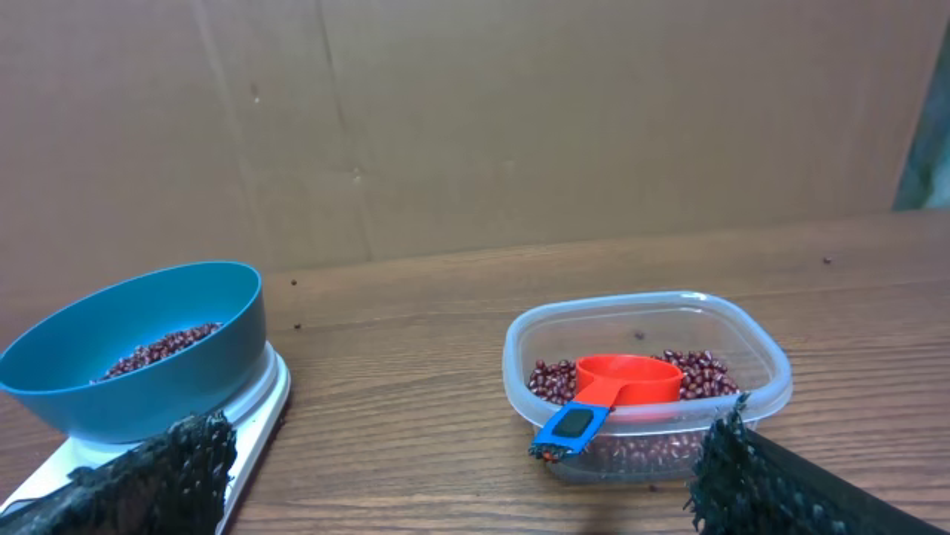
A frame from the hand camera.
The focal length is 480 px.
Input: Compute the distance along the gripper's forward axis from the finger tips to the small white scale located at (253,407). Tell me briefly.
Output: Approx. 8.0 inches.
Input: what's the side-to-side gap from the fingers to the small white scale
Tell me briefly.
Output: 6.4 inches left, approximately.
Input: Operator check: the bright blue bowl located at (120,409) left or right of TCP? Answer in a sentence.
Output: The answer is left.
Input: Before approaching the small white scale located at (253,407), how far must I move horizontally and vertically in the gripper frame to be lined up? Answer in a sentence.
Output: The gripper should go 6.4 inches left and 6.7 inches down.
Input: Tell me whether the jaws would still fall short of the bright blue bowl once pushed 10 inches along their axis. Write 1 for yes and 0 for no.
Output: 0
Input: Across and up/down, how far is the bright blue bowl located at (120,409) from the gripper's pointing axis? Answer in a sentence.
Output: Aligning the claw with the bright blue bowl located at (120,409) in gripper coordinates takes 8.3 inches left and 4.9 inches down.
